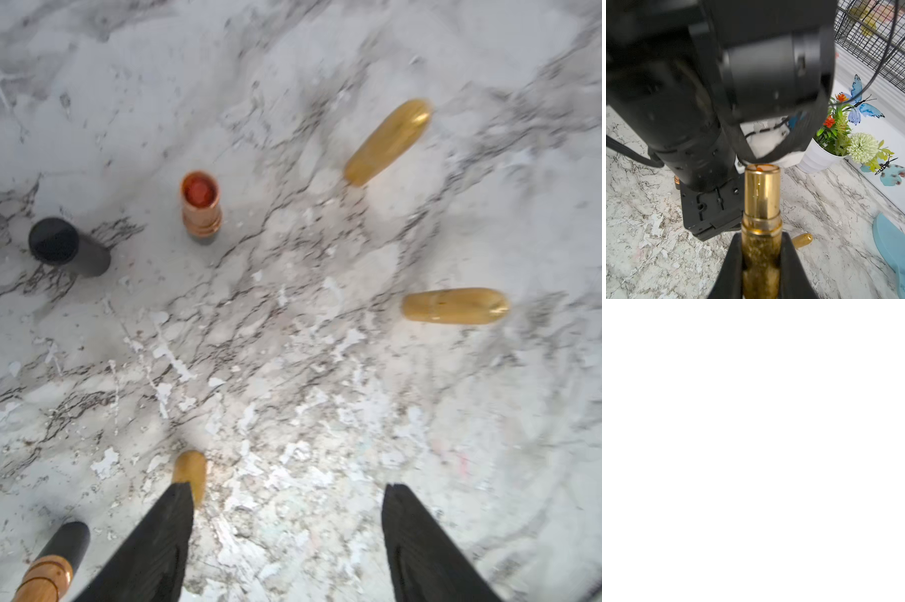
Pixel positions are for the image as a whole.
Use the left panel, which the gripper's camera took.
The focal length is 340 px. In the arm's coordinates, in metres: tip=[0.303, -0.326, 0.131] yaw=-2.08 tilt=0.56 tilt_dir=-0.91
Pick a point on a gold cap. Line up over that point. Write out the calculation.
Gold cap: pixel (190, 468)
Where the gripper would land: (240, 404)
Error right in the picture ≈ -0.029 m
Error up in the picture ≈ -0.029 m
Picture right, in the arm's axes = (cos(yaw), sin(yaw)) = (cos(-2.08), sin(-2.08)) = (-0.487, -0.873)
Picture up, in the arm's axes = (-sin(yaw), cos(yaw)) = (0.873, -0.487)
Move = error right * picture right + error up * picture up = -0.029 * (-0.487, -0.873) + (-0.029) * (0.873, -0.487) = (-0.011, 0.039) m
Goal = tip + move = (0.303, -0.326) + (-0.011, 0.039) = (0.292, -0.287) m
Distance to move = sqrt((-0.011)^2 + 0.039^2) = 0.041 m
Lined up to begin with (within 0.02 m)? 0.041 >= 0.02, so no
